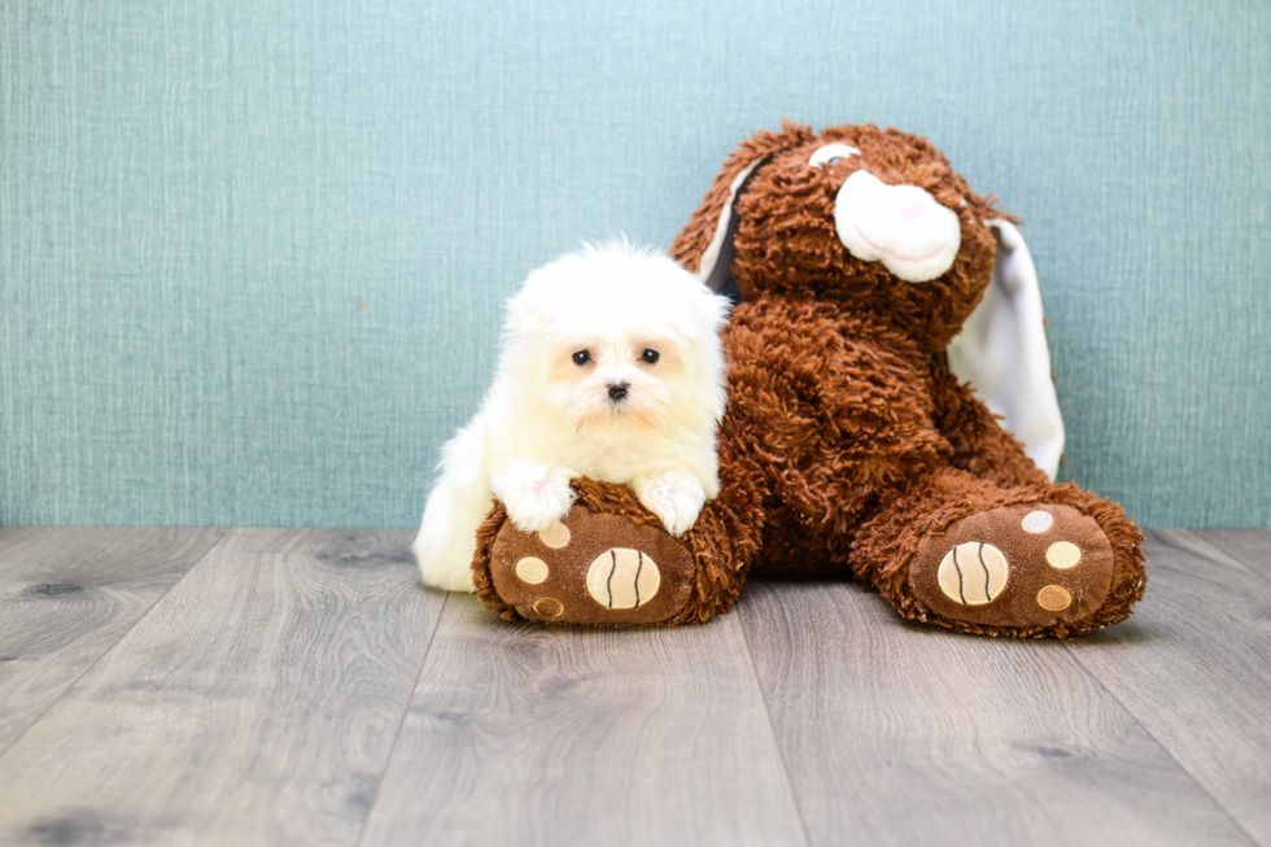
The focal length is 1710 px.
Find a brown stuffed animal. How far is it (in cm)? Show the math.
Location: (842, 419)
Opposite edges: (650, 621), (1013, 232)
Apparent size = √((1013 - 650)² + (621 - 232)²) = 532 px
Actual size ≈ 30.0 cm
Distance from the camera = focal length · actual size / apparent size = 1710 · 30.0 / 532 = 96.4 cm
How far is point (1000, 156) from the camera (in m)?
1.086
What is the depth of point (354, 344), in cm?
108.2
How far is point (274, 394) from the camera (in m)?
1.084
